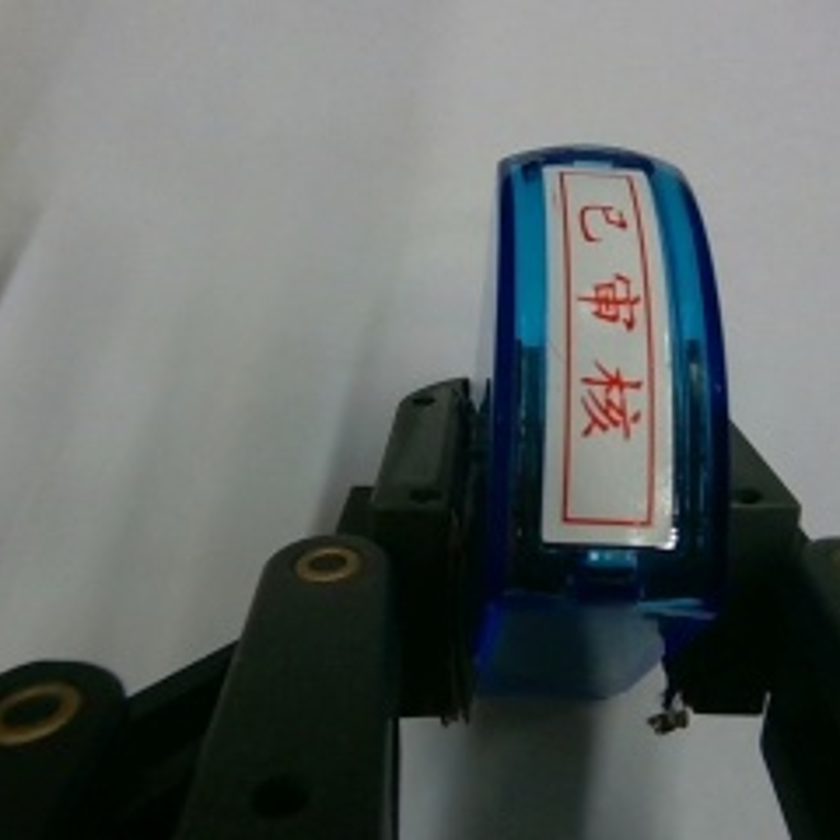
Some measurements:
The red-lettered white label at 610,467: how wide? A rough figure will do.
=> The estimated width of the red-lettered white label at 610,467 is 1cm.
